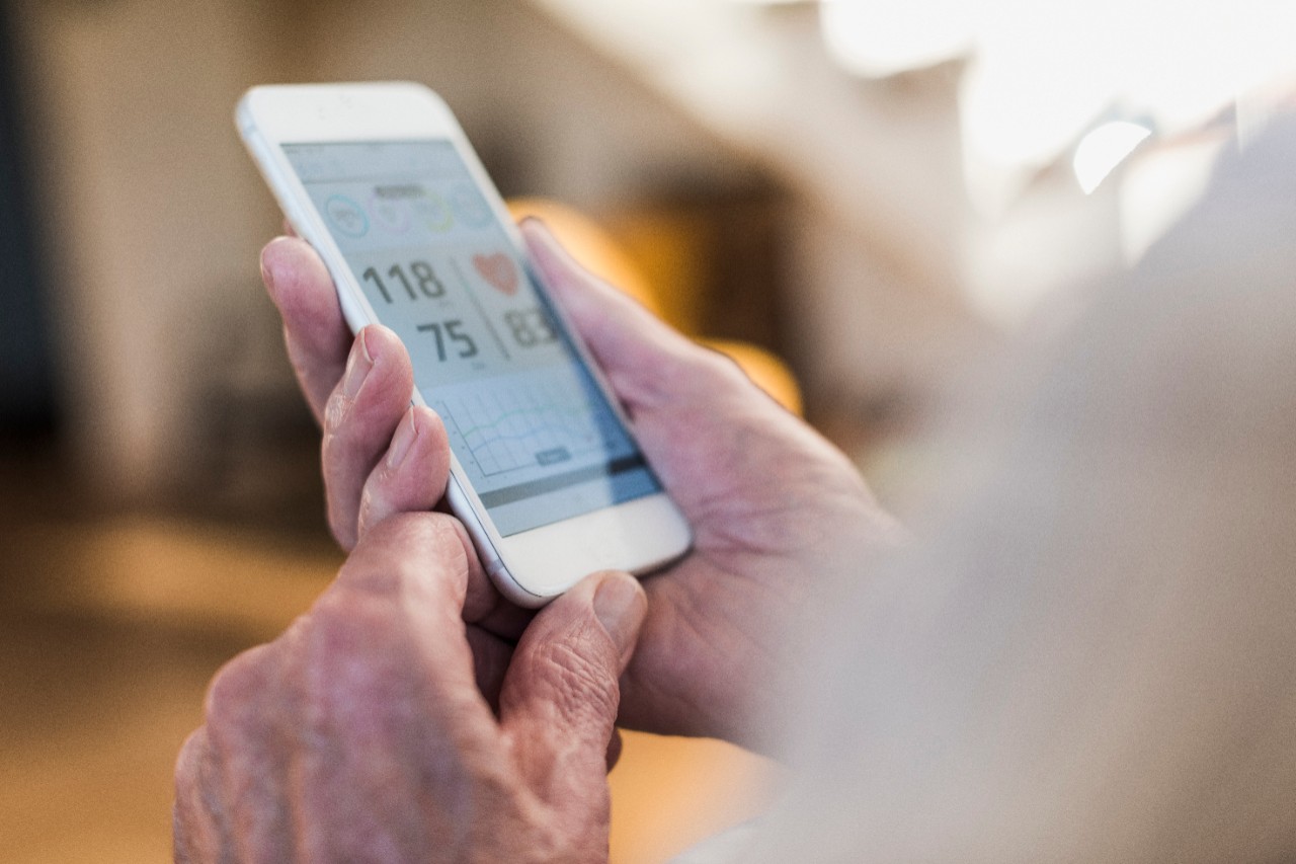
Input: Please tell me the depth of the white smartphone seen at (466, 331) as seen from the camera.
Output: About 15.0 inches from the camera.
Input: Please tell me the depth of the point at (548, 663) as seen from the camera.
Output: About 12.2 inches from the camera.
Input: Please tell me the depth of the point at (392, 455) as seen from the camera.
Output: About 13.1 inches from the camera.
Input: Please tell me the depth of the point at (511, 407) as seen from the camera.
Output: About 14.9 inches from the camera.
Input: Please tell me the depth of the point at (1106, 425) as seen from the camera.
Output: About 8.8 inches from the camera.
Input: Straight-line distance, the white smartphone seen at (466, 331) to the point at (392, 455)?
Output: About 2.2 inches.
